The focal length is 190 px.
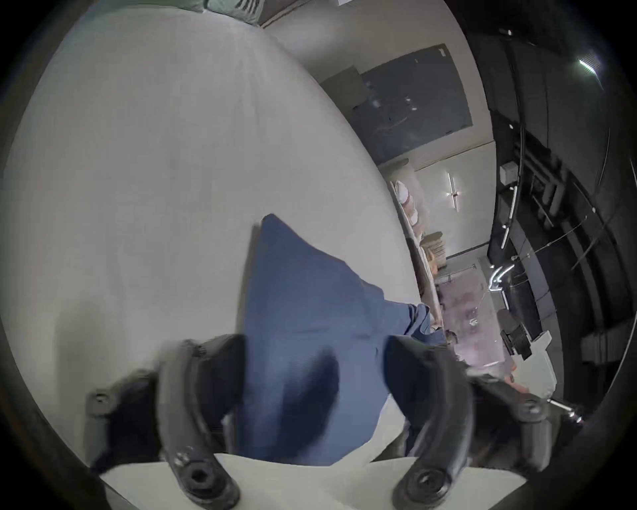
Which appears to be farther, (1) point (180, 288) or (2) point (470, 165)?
(2) point (470, 165)

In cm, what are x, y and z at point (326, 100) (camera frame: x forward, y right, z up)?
(72.8, 3.9, 75.9)

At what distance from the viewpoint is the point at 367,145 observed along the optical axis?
8.594 feet

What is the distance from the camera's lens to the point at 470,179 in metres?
2.784

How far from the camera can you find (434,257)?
483.3 centimetres

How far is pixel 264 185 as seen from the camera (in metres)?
0.163

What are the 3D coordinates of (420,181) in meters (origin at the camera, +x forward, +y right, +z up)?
(3.024, 1.881, 1.354)

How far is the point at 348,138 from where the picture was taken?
2.270 ft

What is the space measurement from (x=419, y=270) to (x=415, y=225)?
1.708 meters

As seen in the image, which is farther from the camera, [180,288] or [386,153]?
[386,153]

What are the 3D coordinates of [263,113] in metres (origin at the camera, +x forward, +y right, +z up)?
(0.199, -0.074, 0.189)

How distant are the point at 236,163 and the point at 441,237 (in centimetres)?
530.1

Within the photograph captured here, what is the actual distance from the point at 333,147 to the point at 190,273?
438mm

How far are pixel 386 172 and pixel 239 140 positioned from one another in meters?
3.206

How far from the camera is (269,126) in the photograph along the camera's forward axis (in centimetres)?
20.0

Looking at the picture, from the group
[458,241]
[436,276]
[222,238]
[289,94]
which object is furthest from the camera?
[436,276]

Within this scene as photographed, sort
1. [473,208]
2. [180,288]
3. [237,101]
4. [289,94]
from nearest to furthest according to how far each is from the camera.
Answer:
[180,288] < [237,101] < [289,94] < [473,208]

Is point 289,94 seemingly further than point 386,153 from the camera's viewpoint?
No

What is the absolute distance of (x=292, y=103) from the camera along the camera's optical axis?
11.92 inches

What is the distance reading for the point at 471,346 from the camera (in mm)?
4794

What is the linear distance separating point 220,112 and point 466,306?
7997 mm

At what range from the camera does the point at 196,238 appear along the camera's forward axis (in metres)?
0.097

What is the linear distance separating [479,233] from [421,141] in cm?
360.4
